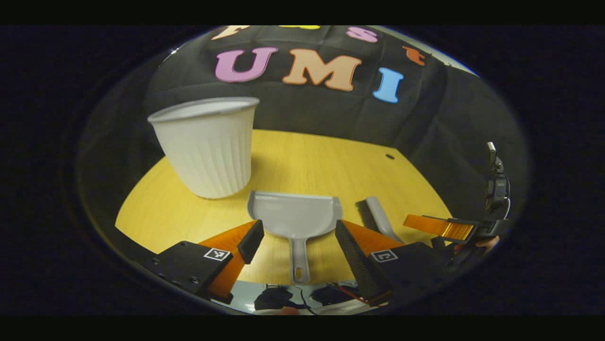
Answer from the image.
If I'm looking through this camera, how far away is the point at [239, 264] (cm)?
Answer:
About 8.5 cm.
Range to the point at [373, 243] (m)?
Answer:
About 0.096 m.
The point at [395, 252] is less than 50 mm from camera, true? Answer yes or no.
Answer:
No.
